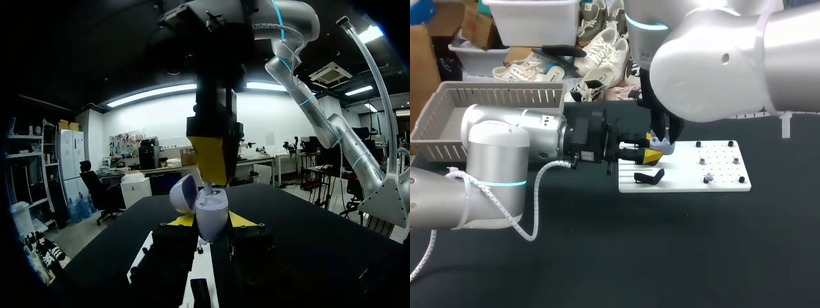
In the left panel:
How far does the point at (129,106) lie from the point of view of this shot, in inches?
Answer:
115.3 inches.
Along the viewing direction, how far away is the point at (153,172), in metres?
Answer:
2.459 metres.
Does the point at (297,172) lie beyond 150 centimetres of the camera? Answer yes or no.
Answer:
Yes.
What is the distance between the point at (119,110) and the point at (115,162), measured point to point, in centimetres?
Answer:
143.7 centimetres.
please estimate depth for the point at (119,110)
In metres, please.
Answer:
2.905 metres.
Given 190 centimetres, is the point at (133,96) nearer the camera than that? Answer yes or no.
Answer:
No.
